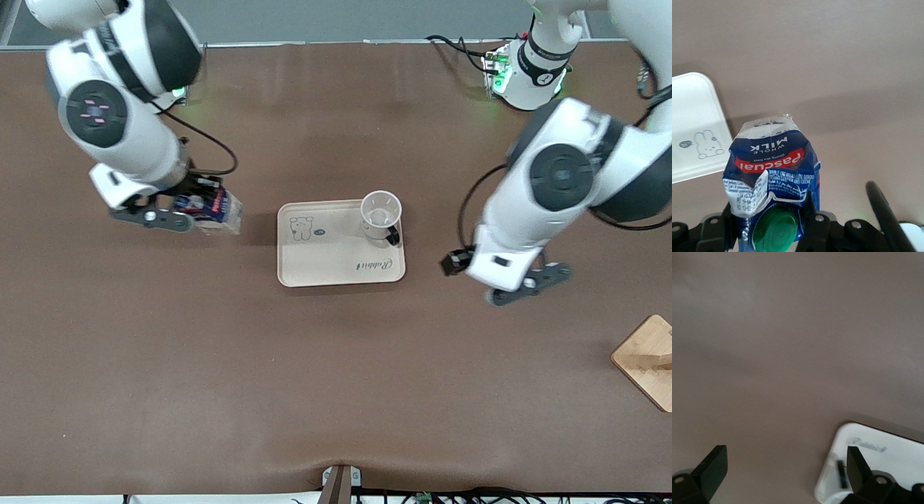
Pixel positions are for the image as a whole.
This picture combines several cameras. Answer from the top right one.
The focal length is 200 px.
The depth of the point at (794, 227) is 12.9 centimetres.
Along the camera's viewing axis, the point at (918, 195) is 57.0 centimetres out.
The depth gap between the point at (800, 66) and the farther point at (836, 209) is 14.0 centimetres.
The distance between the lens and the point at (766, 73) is 40.4 centimetres.
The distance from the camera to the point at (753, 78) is 40.3 centimetres.
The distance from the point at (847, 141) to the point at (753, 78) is 25.7 centimetres.
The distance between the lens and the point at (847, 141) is 48.3 centimetres.
